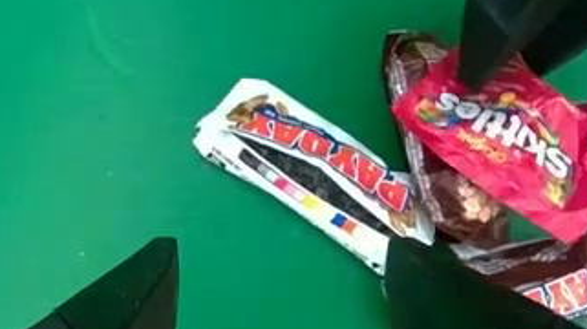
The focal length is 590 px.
Query: Estimate the real-world distance between pixel (x=556, y=286) and the PayDay near (x=320, y=174). Give it in mm.
Result: 95 millimeters
Query: Pick the farther one: pixel (x=505, y=293) or the PayDay near (x=320, y=174).
Result: the PayDay near (x=320, y=174)
Query: Not the pixel distance, the real one: how far is pixel (x=353, y=75) from pixel (x=474, y=74)? Give it in mm.
Result: 52 millimeters
Query: Estimate how far from the lens pixel (x=556, y=286) is. Give it in mm.
Result: 233 millimeters
Query: What distance is pixel (x=353, y=75) from the camera at? Give it in mm.
Result: 269 millimeters
Query: Looking at this photo, what's the depth of pixel (x=21, y=214)? Give it in mm.
Result: 223 millimeters
Query: Next, the distance between pixel (x=200, y=24) and pixel (x=21, y=214). Give it in mm.
Result: 113 millimeters
